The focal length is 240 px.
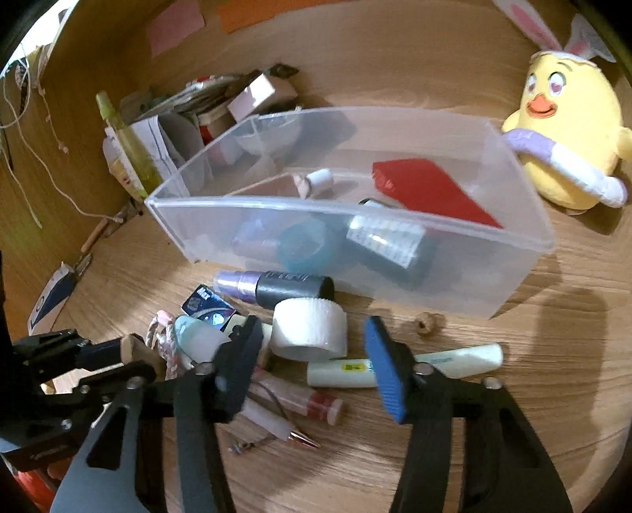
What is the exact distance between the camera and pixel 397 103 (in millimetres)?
267

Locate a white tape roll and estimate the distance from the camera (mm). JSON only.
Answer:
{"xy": [310, 330], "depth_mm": 111}

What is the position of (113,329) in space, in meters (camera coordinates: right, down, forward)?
(-0.203, 0.069, 0.183)

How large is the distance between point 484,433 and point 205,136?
0.39 metres

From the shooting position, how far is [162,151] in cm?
25.2

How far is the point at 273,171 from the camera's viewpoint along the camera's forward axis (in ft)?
0.94

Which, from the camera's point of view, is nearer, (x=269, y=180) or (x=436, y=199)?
(x=436, y=199)

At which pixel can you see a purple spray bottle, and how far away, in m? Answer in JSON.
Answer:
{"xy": [277, 286], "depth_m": 0.145}

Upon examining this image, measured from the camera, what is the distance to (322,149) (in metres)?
0.24

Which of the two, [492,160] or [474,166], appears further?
[474,166]

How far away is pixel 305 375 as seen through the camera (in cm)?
13.0

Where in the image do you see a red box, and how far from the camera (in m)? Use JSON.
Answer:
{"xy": [431, 190], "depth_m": 0.152}

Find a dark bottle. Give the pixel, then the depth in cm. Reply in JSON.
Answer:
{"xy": [387, 241], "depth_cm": 10.4}

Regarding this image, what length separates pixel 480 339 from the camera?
0.12 m

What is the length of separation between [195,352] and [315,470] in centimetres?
9.7

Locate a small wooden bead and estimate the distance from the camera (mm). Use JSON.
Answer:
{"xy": [425, 324], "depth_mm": 126}

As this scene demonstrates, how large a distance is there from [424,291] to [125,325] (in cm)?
25.5

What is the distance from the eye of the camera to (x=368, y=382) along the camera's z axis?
0.11 metres

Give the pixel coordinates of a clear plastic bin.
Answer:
[514,253]

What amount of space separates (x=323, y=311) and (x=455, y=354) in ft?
0.24

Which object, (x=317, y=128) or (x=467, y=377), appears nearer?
(x=467, y=377)

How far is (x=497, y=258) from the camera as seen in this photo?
0.08m

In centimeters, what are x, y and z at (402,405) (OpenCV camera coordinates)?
(2.8, 4.4, 6.1)
